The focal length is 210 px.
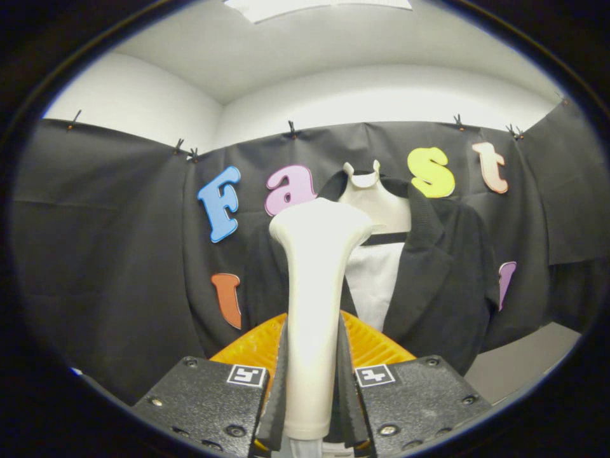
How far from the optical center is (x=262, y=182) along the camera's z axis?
2.763 ft

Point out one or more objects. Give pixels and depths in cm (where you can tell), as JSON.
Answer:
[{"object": "white garment steamer", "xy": [315, 286], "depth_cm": 11.7}, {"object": "white hanger", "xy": [370, 191]}, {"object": "dark jacket", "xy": [443, 280], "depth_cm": 21.3}]

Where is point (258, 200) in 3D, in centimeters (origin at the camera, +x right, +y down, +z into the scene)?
(-19.3, -13.7, 82.5)

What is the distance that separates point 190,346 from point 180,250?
1.731 feet

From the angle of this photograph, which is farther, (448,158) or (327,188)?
(448,158)

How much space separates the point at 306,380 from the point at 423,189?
782mm

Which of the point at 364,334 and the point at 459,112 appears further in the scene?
the point at 459,112

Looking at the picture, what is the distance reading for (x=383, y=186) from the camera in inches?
11.86

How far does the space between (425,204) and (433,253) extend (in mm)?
81

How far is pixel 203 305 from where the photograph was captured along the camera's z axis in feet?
2.540

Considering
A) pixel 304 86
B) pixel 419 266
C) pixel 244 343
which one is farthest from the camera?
pixel 304 86

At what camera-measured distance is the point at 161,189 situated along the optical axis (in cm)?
75.8

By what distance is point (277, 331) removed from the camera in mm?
106

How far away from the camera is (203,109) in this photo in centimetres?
133.1

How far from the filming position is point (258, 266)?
30.2 centimetres

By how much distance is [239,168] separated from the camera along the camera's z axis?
2.867ft

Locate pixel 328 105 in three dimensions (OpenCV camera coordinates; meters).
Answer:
(0.129, -0.844, 0.996)

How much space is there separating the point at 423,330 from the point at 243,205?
799mm
